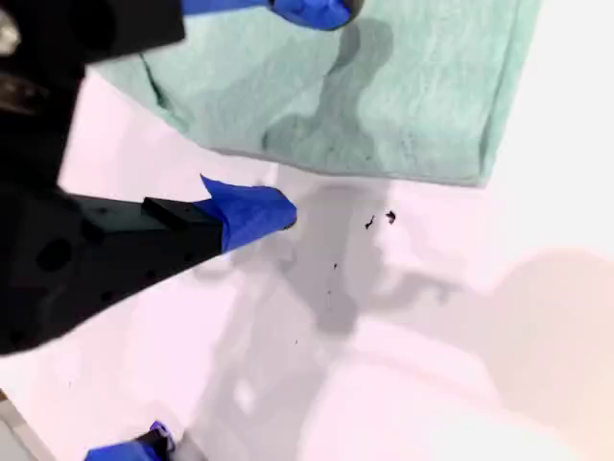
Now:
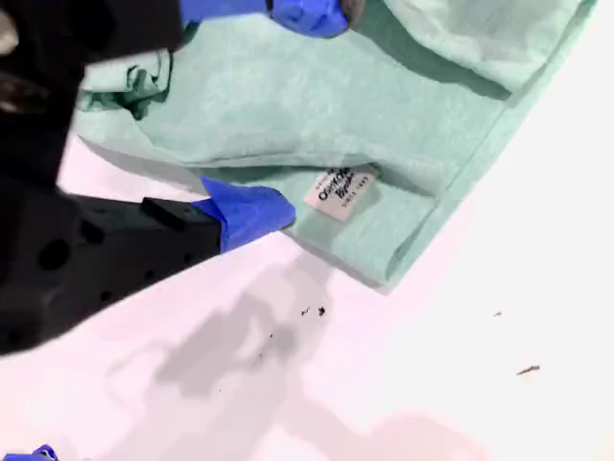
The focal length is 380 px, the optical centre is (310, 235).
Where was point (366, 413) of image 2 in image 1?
[505, 342]
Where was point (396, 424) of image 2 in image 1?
[560, 350]
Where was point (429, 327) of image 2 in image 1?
[584, 188]
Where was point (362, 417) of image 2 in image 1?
[499, 349]
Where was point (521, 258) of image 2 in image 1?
out of view
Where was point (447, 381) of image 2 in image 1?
out of view
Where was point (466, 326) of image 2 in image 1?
out of view
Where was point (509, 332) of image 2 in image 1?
out of view
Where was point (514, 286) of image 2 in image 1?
out of view
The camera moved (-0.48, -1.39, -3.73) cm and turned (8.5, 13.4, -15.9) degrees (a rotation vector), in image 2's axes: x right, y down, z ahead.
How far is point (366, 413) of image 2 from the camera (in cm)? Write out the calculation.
Same point in image 1: (505, 342)
Lens distortion: small
Without the rotation = (505, 342) rotated by (-8.5, -13.4, 15.9) degrees = (370, 432)
Parallax in y = 432 - 413 = 19 px
Pixels from centre = 432 - 235 = 197 px
Depth = (focal length * move down - pixels from centre * move ahead) / parallax = (380 * (-1.39) - 197 * (-3.73)) / 19 = (-528.2 - (-734.81)) / 19 = 206.61 / 19 = 10.9 cm
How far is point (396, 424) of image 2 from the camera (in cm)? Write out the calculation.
Same point in image 1: (560, 350)
Lens distortion: small
Without the rotation = (560, 350) rotated by (-8.5, -13.4, 15.9) degrees = (416, 449)
Parallax in y = 449 - 424 = 25 px
Pixels from centre = 449 - 235 = 214 px
Depth = (focal length * move down - pixels from centre * move ahead) / parallax = (380 * (-1.39) - 214 * (-3.73)) / 25 = (-528.2 - (-798.22)) / 25 = 270.02 / 25 = 10.8 cm
